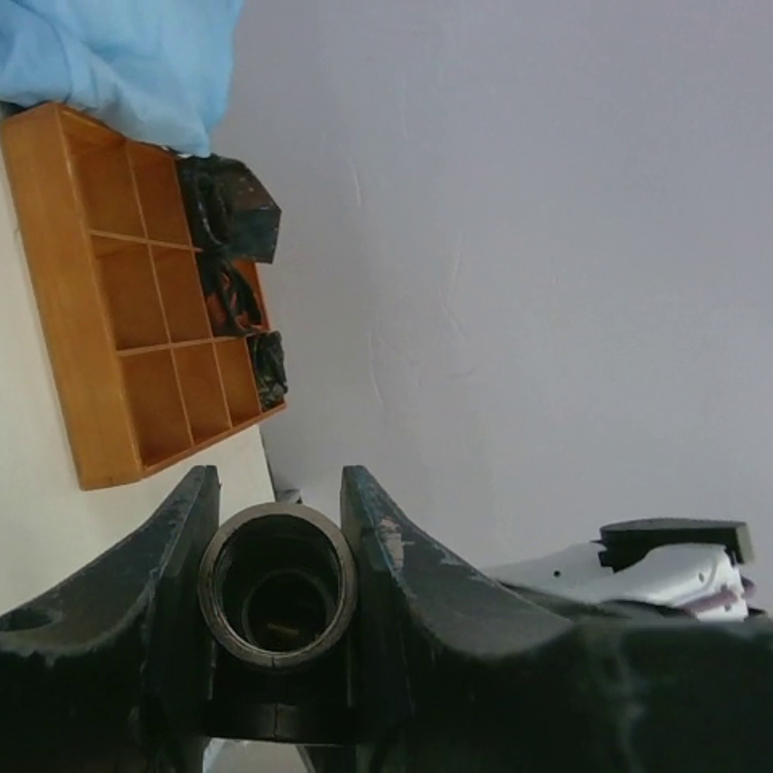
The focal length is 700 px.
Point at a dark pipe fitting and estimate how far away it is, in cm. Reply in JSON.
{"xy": [276, 570], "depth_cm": 12.5}
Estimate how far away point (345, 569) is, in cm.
10.7
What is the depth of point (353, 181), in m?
0.847
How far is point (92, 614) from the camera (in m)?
0.073
